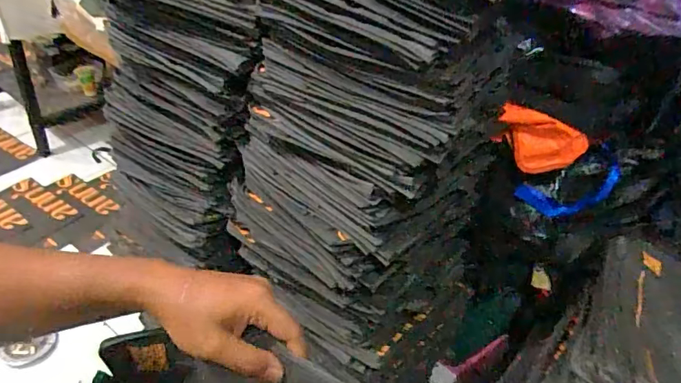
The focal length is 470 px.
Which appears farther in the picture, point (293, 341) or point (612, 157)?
point (612, 157)

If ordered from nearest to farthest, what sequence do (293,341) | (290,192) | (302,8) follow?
(293,341)
(302,8)
(290,192)

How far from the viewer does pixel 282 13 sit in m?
0.59

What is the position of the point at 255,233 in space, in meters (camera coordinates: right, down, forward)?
(-0.143, 0.070, 0.799)

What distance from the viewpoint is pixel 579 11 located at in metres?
0.71

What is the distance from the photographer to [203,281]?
1.235 ft

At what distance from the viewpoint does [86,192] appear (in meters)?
1.64

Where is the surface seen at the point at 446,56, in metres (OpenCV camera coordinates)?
(0.118, -0.150, 0.527)

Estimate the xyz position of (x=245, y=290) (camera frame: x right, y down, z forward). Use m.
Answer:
(-0.075, 0.078, 0.372)

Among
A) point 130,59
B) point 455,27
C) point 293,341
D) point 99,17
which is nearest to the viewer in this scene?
point 293,341

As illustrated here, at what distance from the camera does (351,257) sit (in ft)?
2.10

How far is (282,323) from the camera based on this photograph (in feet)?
1.19

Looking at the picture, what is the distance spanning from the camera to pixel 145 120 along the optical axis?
0.85m

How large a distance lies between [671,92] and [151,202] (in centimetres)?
90.1

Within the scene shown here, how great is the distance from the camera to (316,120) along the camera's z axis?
630 mm

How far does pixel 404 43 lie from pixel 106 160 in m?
1.60

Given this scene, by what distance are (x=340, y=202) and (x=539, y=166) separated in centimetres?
39.6

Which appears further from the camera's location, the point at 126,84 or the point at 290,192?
the point at 126,84

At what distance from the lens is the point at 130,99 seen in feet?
2.79

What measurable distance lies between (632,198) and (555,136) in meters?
0.19

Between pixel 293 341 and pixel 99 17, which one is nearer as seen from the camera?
pixel 293 341

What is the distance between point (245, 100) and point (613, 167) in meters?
0.64

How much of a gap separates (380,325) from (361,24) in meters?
0.46
